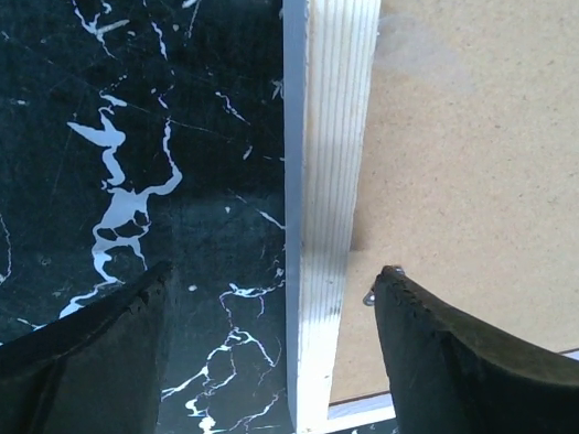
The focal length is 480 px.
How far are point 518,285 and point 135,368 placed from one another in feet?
0.517

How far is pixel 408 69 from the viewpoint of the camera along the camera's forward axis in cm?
11.3

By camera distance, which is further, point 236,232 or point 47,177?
point 236,232

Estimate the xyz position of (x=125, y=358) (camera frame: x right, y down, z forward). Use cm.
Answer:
(-3.5, 3.0, 10.0)

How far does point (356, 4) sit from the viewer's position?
3.62 inches

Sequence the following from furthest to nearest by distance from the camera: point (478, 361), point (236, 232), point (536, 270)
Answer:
point (536, 270) > point (236, 232) > point (478, 361)

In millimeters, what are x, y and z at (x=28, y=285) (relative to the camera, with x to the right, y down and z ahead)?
(-84, 22, 152)

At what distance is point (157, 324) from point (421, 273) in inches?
3.84

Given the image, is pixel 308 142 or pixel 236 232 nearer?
pixel 308 142

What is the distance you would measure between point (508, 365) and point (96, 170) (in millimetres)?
107

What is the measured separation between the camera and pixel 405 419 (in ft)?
0.377

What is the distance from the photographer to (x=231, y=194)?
0.143 metres

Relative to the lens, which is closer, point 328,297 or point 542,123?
point 542,123

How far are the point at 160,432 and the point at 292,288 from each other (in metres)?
0.139

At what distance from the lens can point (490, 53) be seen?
115 mm

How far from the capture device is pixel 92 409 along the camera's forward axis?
83 mm

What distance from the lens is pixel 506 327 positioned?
0.728 feet

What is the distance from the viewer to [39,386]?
0.213ft

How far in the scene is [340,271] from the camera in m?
0.149

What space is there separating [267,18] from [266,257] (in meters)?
0.084

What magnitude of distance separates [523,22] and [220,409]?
21.6 cm

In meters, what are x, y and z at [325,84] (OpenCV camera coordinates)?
(0.008, -0.029, 0.103)

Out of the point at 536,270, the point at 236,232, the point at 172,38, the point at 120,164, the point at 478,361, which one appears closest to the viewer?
the point at 478,361
